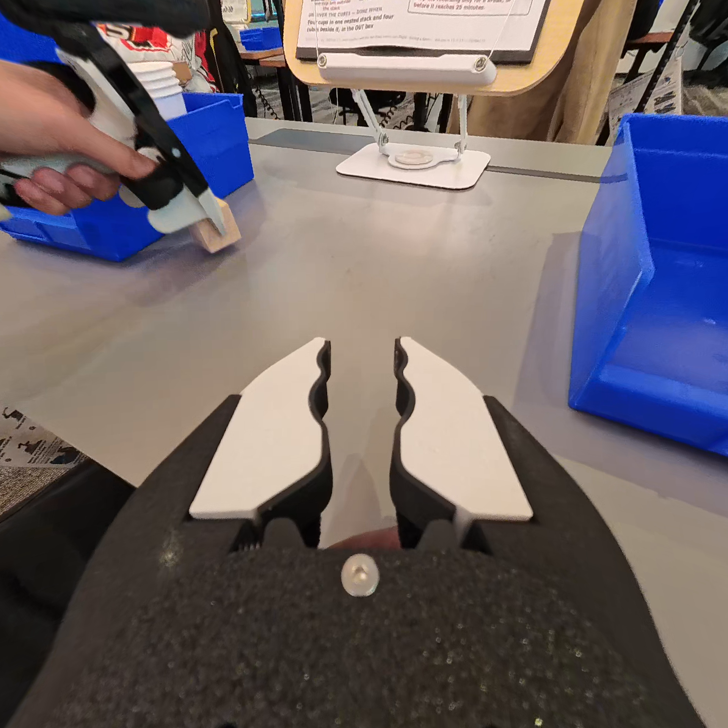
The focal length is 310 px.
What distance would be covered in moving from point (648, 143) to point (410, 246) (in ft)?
0.763

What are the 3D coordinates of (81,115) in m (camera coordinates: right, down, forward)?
(-0.204, -0.179, 0.220)

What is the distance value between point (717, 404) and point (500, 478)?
152mm

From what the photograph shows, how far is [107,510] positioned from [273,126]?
0.814 meters

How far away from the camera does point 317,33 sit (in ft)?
1.246

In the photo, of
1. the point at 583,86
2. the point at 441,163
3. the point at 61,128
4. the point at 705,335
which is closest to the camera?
the point at 61,128

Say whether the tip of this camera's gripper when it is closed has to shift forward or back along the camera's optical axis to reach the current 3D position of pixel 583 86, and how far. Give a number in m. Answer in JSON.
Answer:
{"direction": "forward", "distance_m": 0.972}

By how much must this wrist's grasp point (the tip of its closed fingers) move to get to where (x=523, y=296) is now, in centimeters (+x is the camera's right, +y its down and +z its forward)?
(14.5, -5.2, 13.4)

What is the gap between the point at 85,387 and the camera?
0.750 ft

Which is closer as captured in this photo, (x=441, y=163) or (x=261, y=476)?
(x=261, y=476)

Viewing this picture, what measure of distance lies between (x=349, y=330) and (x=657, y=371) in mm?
227

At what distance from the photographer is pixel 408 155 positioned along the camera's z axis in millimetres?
505

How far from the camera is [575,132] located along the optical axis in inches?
49.48

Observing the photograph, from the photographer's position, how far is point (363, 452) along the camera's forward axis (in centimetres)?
18.8

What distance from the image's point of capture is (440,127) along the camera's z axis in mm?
2165

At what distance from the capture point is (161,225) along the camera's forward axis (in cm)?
26.9

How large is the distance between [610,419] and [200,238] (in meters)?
0.387

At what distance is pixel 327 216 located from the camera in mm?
399

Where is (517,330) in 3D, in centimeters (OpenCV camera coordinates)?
(12.6, -2.7, 25.0)

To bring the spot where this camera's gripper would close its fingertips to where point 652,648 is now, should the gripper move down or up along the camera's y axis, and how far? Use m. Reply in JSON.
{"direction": "down", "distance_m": 0.052}

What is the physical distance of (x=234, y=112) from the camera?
416 millimetres

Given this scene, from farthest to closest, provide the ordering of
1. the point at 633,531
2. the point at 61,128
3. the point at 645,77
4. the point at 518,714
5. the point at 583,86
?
1. the point at 645,77
2. the point at 583,86
3. the point at 61,128
4. the point at 633,531
5. the point at 518,714

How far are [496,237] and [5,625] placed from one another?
0.577 meters

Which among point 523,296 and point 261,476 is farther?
point 523,296

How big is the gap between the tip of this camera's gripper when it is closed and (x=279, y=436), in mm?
74

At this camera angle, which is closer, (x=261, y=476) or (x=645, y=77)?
(x=261, y=476)

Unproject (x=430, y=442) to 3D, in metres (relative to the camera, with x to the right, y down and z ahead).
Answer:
(0.017, 0.020, 0.078)
